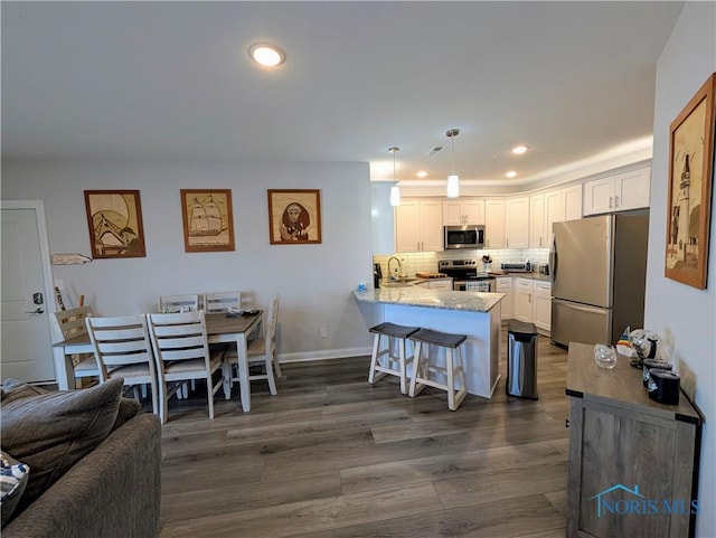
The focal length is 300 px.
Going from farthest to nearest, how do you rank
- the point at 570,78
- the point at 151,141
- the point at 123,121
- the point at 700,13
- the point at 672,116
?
the point at 151,141, the point at 123,121, the point at 570,78, the point at 672,116, the point at 700,13

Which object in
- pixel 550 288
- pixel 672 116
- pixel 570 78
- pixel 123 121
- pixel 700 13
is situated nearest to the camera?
pixel 700 13

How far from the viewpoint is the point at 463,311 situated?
2.74 m

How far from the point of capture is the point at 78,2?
4.06ft

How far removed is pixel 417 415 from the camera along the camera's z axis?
8.16 feet

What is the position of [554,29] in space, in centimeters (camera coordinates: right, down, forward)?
(95, -116, 145)

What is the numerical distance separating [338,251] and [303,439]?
7.05 feet

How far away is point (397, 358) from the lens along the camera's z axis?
3.19 metres

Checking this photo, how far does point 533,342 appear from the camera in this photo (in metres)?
2.68

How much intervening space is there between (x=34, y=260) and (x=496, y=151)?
5.21m

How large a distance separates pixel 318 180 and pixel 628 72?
2829 mm

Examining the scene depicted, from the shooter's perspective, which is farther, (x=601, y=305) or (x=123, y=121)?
(x=601, y=305)

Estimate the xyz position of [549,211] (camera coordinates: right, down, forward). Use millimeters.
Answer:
(2940, -874, 4602)

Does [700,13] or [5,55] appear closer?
[700,13]

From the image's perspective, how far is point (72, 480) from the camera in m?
0.92

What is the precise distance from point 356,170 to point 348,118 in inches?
52.3

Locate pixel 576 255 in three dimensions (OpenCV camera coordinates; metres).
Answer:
(2.65, -0.16, 3.63)

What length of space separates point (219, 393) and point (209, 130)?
2.52 meters

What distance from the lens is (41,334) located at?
10.9 feet

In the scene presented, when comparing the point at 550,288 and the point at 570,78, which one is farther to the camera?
the point at 550,288

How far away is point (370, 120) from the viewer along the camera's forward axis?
2451mm

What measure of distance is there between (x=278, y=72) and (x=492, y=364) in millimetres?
2842

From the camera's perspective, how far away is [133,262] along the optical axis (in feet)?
11.4
